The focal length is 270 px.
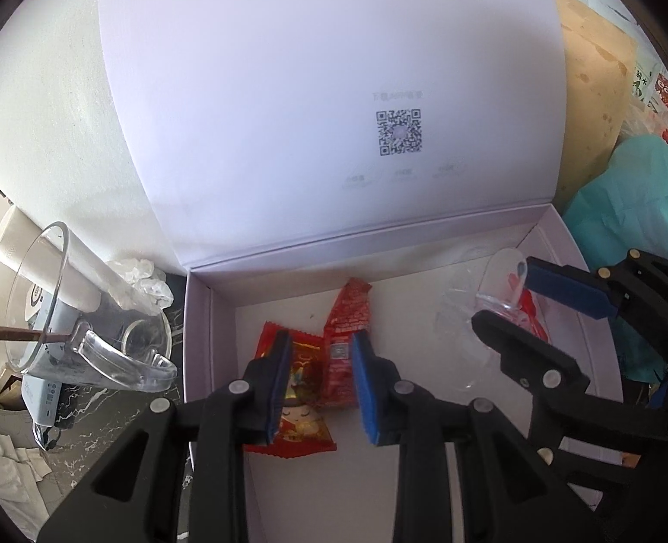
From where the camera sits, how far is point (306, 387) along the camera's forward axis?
122 mm

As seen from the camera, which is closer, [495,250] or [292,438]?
[292,438]

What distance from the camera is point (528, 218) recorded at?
13.4 cm

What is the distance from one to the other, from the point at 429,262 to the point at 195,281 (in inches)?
5.38

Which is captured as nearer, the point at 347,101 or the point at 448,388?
the point at 347,101

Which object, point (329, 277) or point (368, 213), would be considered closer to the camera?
point (368, 213)

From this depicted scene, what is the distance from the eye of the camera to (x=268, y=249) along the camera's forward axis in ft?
0.400

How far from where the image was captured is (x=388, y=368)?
0.088m

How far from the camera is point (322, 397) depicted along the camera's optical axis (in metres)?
0.120

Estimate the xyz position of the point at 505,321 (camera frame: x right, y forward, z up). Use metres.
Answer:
(0.071, 0.093, -0.021)

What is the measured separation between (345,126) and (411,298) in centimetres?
11.2

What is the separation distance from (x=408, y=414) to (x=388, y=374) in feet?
0.069

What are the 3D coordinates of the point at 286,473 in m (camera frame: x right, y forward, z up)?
(-0.026, 0.120, -0.118)

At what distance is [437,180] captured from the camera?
0.358 feet

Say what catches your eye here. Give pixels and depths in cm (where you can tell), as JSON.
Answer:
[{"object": "open white gift box", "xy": [210, 333], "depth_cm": 12.8}, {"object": "picture-printed red packet", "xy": [305, 415], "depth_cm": 11.6}, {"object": "glass mug", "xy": [89, 316]}, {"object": "plain red packet", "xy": [346, 329]}]

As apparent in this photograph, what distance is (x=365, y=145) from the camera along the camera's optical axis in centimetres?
9.6

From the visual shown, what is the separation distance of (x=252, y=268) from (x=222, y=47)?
104 mm

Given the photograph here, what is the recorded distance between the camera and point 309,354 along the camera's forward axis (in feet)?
0.446
